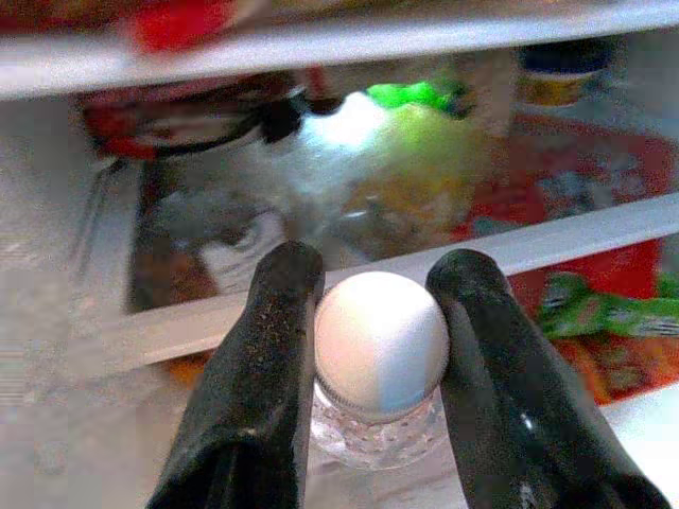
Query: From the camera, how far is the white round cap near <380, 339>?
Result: 8.3 centimeters
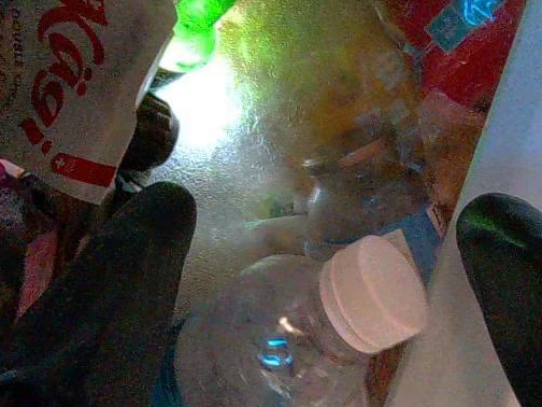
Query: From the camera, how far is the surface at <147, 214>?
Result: 8.5 centimeters
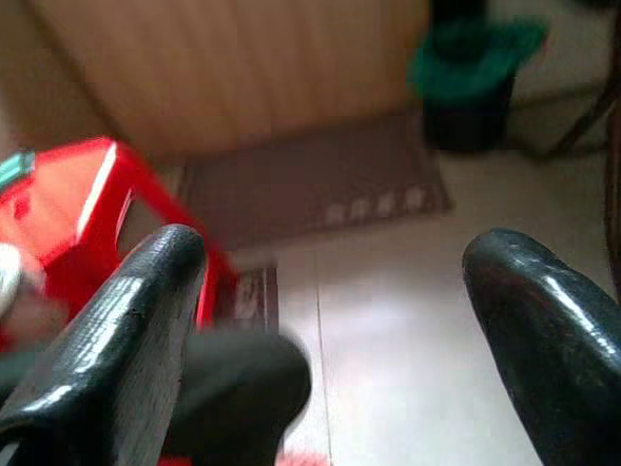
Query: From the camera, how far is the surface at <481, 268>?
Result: 9.3 centimeters
